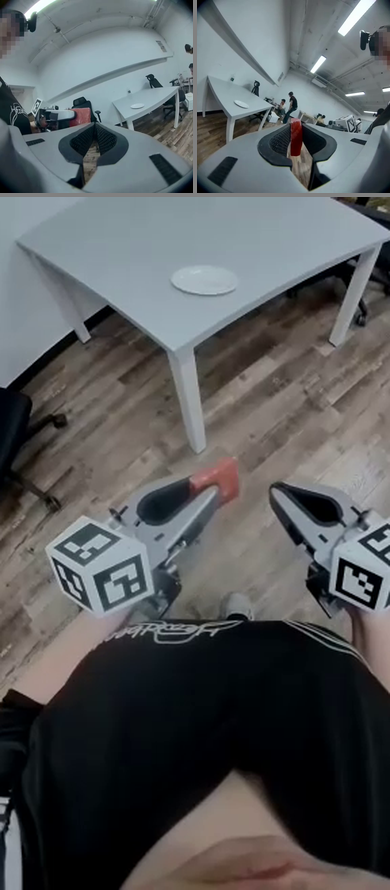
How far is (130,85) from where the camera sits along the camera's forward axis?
141.4 centimetres

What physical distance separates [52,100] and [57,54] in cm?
162.7

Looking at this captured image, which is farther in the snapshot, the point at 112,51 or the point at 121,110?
the point at 112,51

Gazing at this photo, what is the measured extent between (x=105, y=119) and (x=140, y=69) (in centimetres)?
180.1

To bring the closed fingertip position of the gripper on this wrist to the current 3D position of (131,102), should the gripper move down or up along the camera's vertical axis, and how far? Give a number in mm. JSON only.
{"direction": "down", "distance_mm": 45}

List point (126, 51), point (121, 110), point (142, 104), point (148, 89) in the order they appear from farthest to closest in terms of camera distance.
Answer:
1. point (126, 51)
2. point (148, 89)
3. point (121, 110)
4. point (142, 104)

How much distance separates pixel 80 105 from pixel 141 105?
1.318 meters

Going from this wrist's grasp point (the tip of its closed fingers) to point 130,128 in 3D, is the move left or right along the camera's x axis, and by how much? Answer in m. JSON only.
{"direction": "right", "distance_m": 0.367}

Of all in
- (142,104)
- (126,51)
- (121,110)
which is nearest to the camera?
(142,104)

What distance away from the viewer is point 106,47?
1286 millimetres

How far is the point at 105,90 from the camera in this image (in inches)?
59.08

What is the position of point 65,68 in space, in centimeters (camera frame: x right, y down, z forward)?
(-90.9, -83.1, 146.4)

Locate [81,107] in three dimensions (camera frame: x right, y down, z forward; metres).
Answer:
(-0.380, 0.282, 1.454)

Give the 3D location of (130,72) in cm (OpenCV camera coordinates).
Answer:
(95.5, -66.6, 138.7)

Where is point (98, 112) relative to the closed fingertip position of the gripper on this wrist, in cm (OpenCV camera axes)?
(5.2, 28.0, 107.4)

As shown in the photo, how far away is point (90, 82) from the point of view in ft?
5.030

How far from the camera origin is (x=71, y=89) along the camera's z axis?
1526 millimetres

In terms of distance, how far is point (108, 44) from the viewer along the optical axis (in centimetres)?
126.8

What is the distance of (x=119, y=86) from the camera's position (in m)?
1.452

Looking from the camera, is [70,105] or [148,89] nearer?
[148,89]

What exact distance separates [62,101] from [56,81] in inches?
25.60

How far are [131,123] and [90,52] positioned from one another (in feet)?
5.887

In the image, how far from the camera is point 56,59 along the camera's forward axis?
148.9 centimetres

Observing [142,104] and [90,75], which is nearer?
[142,104]

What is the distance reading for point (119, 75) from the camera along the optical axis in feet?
4.701

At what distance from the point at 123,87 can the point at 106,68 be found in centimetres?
66.7

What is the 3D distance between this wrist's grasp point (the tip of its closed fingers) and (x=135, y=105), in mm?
748
